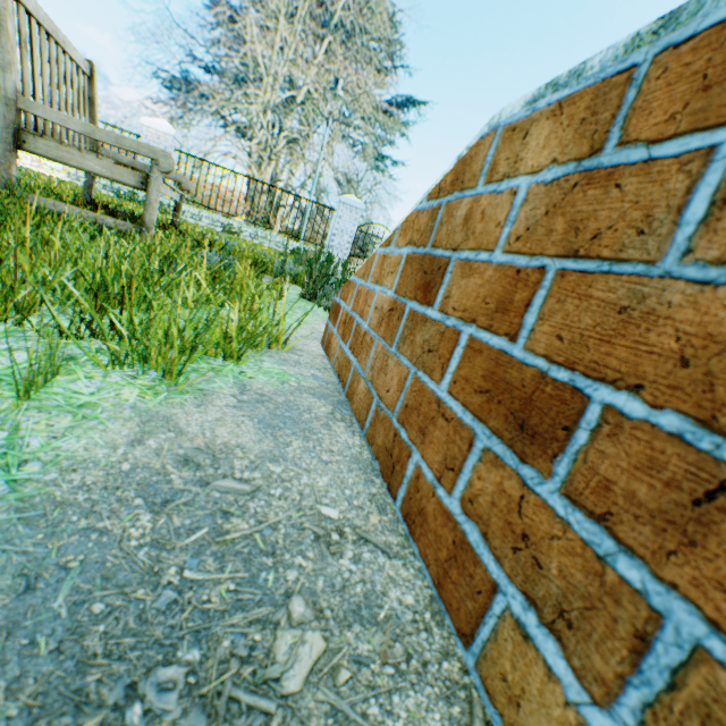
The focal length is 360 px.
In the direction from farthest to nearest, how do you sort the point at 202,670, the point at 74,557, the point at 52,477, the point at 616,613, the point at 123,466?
the point at 123,466 > the point at 52,477 > the point at 74,557 > the point at 202,670 > the point at 616,613

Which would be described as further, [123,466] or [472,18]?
[472,18]

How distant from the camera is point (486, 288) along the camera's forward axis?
0.57 m

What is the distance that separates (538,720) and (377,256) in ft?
3.57

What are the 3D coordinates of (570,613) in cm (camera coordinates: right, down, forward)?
(19, 23, 33)

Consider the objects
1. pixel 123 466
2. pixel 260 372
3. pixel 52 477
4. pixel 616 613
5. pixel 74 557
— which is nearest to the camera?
pixel 616 613

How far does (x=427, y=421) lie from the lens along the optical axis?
2.10ft

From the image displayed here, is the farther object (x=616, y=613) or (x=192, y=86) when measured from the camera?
(x=192, y=86)

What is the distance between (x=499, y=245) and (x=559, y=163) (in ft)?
0.41

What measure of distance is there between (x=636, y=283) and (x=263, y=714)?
1.73 feet

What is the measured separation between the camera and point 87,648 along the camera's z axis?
0.34 meters

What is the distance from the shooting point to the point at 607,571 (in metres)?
0.31

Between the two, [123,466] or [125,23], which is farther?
[125,23]

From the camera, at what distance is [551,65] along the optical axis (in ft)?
172

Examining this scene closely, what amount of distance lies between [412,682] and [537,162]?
68 cm

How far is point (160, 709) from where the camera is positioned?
313mm

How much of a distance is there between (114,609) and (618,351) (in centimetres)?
57

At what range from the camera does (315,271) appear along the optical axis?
3178mm

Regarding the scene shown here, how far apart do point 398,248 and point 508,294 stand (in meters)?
0.54

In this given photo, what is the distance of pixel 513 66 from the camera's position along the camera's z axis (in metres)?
53.3

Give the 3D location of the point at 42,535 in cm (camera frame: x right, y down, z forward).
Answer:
(-38, 20, 43)

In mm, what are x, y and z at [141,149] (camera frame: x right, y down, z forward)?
(-1496, -1443, 2449)

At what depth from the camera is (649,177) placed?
0.35 meters
